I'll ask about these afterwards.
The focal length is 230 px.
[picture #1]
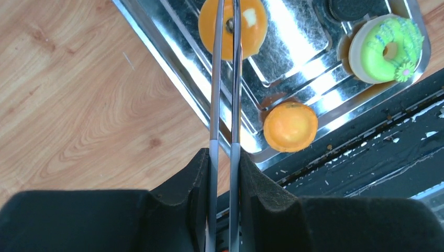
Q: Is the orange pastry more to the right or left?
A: right
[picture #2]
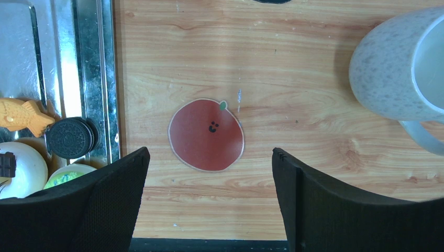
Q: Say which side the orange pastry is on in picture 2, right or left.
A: left
